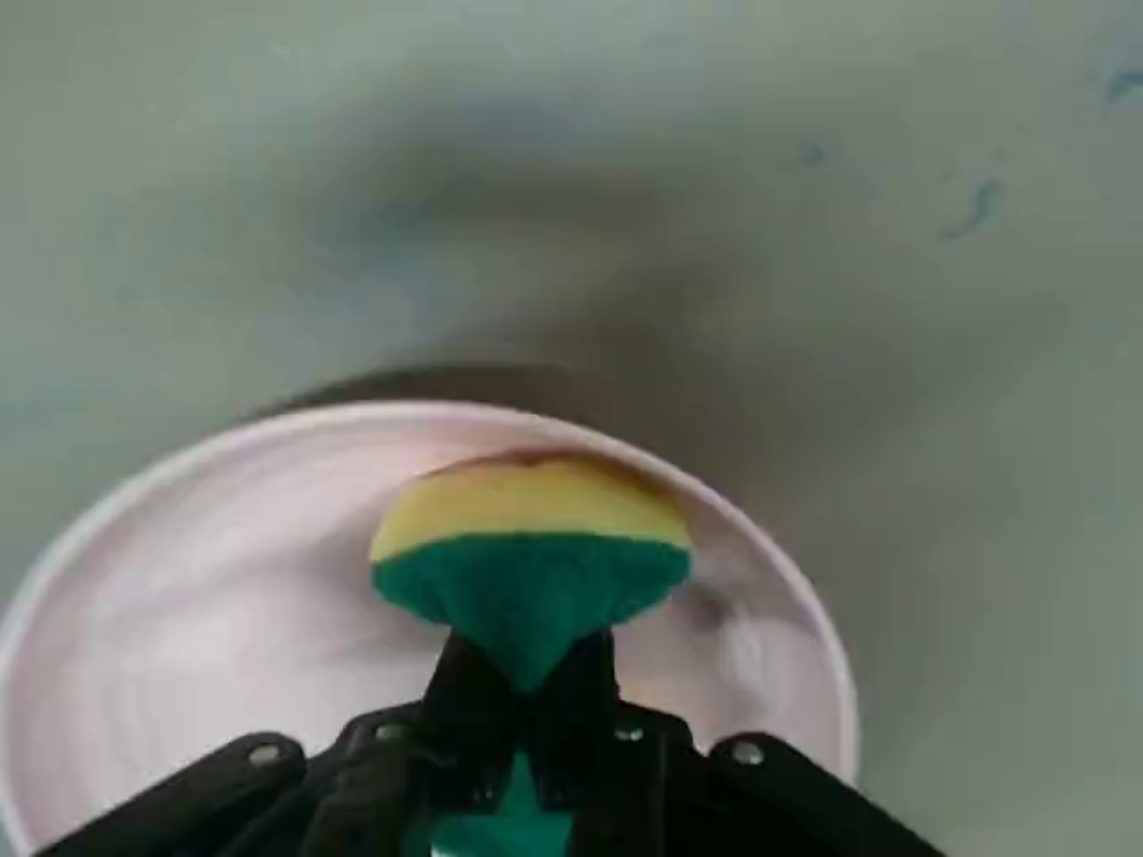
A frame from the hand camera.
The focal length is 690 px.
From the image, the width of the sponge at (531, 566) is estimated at 2.1 inches.
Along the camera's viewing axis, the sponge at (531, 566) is 5.2 inches out.
